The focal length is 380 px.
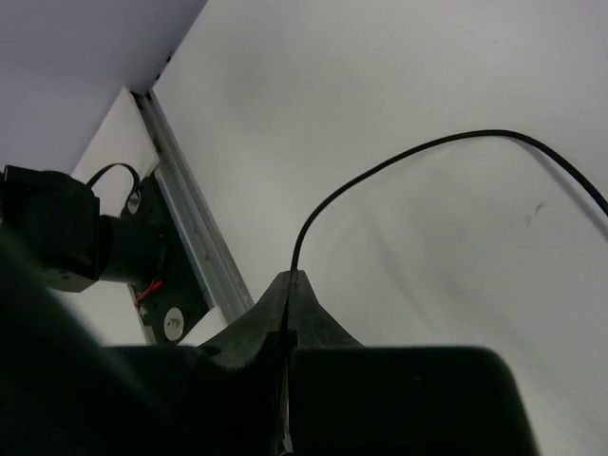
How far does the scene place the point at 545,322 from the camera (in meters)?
0.178

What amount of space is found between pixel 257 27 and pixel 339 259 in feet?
0.841

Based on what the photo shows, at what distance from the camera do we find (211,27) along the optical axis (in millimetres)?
424

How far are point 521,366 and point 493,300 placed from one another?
0.033 metres

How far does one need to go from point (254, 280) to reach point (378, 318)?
0.374 feet

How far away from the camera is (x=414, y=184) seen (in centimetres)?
23.4

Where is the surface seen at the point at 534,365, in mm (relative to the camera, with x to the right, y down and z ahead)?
(109, 64, 178)

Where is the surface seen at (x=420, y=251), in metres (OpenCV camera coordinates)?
(0.068, 0.012, 0.224)

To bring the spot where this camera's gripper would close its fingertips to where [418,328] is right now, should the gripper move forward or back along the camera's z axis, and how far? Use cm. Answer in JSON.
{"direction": "forward", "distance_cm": 6.7}

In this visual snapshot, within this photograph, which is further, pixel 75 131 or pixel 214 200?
pixel 75 131

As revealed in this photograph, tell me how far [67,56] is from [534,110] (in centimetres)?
54.0

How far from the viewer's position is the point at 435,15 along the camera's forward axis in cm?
24.7

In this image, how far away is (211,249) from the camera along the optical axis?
0.348 m

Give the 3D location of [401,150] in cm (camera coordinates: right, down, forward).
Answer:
(6.2, -5.2, 24.4)

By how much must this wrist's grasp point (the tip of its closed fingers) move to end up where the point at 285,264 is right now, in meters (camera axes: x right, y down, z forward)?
(-0.010, 0.007, 0.139)

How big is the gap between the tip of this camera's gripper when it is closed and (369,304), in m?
0.103

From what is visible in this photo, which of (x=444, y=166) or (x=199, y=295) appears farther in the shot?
(x=199, y=295)

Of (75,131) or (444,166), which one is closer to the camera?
(444,166)

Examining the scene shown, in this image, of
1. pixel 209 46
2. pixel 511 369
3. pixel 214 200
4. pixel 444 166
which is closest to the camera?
pixel 511 369

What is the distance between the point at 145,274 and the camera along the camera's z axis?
1.191 feet

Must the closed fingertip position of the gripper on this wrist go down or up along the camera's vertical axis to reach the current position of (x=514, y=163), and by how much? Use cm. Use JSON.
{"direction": "up", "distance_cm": 5.5}

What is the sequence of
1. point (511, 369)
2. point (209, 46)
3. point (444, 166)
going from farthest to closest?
point (209, 46) > point (444, 166) > point (511, 369)

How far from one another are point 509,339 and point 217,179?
27.8 centimetres

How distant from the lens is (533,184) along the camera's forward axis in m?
0.192

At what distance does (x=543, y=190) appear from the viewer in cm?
18.9

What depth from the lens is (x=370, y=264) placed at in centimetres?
24.3

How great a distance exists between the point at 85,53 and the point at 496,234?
0.539 m
